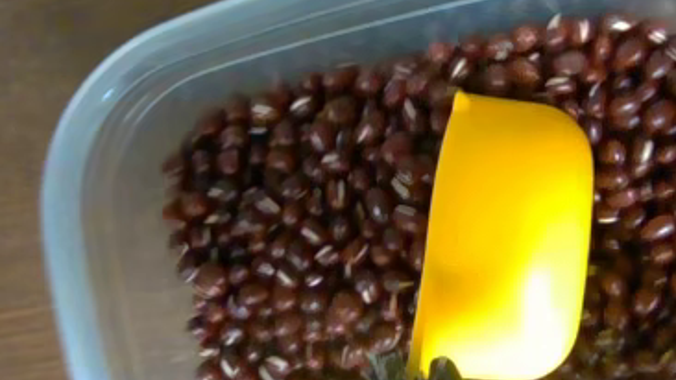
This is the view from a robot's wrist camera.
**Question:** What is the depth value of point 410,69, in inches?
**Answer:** Roughly 5.4 in.

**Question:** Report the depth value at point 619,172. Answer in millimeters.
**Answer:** Roughly 127 mm.

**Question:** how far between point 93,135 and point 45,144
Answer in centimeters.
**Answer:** Roughly 10.3 cm.

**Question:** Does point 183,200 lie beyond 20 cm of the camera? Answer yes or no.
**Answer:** No.

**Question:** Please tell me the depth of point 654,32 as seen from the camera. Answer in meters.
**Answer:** Roughly 0.125 m.

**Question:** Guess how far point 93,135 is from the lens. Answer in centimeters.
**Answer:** Roughly 12.6 cm.

